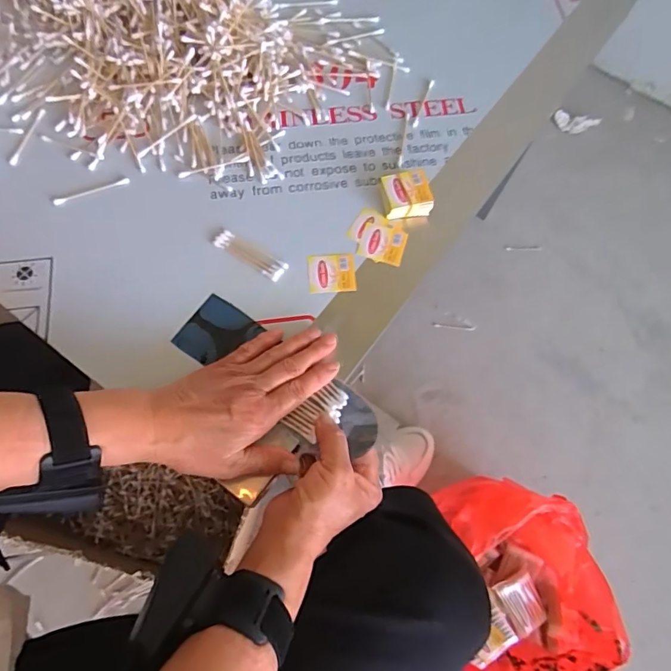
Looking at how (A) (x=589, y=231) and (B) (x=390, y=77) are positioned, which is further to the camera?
(A) (x=589, y=231)

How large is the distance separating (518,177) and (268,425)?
2.967ft

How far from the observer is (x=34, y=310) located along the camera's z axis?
16.74 inches

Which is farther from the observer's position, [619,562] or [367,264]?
[619,562]

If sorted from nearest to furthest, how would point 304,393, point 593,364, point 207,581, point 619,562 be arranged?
point 207,581, point 304,393, point 619,562, point 593,364

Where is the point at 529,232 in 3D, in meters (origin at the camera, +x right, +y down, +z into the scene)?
(0.416, -0.221, 1.024)

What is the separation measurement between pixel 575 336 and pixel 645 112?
65.6 centimetres

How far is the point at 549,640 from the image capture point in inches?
26.96

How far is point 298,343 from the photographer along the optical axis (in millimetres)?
410

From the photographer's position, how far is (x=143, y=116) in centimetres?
50.0

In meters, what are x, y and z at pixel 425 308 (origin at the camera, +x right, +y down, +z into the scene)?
(0.179, -0.053, 0.951)

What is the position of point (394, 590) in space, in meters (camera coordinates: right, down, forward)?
(0.043, 0.185, 0.346)

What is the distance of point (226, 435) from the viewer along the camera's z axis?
0.354 metres

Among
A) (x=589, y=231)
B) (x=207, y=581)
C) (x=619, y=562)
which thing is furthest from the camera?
(x=589, y=231)

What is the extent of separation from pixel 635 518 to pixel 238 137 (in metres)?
0.895

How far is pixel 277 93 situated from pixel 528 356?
673mm

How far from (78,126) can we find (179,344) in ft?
0.859

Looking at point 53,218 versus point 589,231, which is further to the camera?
point 589,231

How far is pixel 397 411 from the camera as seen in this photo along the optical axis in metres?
0.894

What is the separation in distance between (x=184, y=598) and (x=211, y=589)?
18 millimetres

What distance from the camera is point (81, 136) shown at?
1.599 feet

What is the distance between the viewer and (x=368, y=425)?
403mm

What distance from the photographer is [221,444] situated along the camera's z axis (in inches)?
13.88
